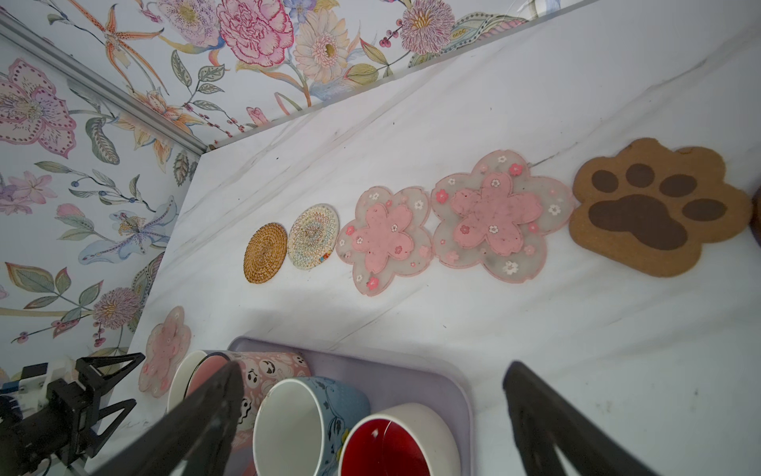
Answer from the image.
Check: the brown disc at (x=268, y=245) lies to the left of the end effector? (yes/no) yes
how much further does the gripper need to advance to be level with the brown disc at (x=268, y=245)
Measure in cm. 36.5 cm
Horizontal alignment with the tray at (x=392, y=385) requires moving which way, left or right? right
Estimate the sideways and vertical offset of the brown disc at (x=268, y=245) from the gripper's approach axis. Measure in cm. 18.5 cm to the left; 16.6 cm down
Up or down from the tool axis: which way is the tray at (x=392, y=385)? down
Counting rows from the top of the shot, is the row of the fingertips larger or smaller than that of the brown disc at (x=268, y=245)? larger
